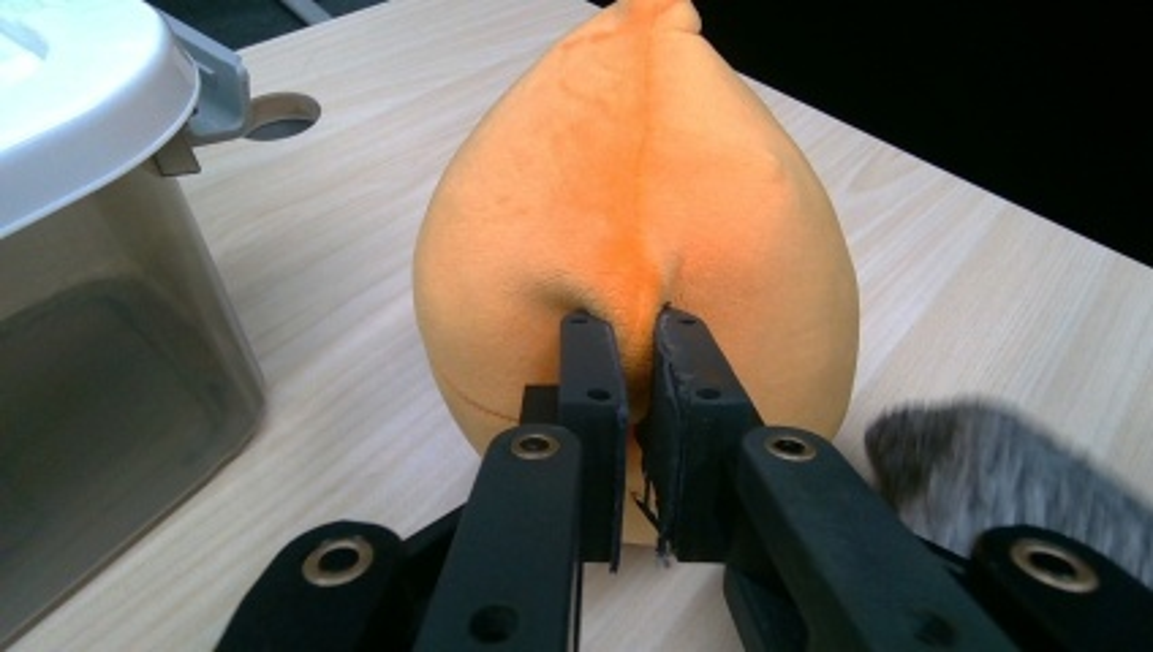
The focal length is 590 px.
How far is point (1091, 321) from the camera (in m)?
0.271
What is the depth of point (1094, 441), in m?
0.229
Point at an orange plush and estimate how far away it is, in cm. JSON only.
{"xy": [629, 199], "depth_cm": 10.6}
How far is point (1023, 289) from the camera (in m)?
0.282
